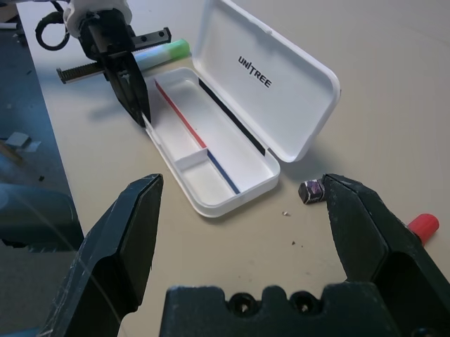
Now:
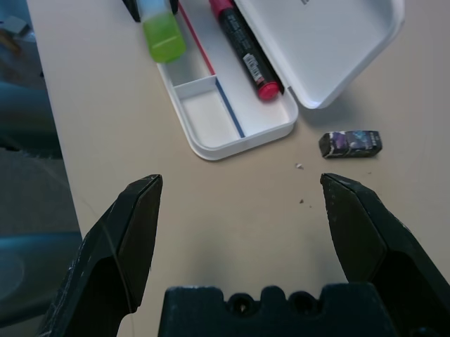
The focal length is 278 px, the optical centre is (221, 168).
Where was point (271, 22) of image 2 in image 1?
[244, 103]
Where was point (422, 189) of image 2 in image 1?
hidden
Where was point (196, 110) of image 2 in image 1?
[194, 178]
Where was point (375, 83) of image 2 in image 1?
[339, 136]
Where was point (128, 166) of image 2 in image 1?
hidden
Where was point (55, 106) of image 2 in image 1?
[72, 190]
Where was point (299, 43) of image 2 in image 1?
[270, 114]
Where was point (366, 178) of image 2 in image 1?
hidden
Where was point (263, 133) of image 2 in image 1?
[253, 187]
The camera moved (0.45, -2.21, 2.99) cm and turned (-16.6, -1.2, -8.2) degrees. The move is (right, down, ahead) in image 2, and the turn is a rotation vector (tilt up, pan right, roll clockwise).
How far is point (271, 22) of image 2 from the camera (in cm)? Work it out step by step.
Match in image 1: (244, 103)
Lens distortion: small
Without the rotation = (244, 103) rotated by (16.6, 1.2, 8.2) degrees = (269, 14)
Shift in y = 14 - 22 = -8 px, too small to triangulate
Depth ≈ 23.2 cm
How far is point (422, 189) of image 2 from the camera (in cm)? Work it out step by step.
Match in image 1: hidden, so can't triangulate
Depth ≈ 20.5 cm
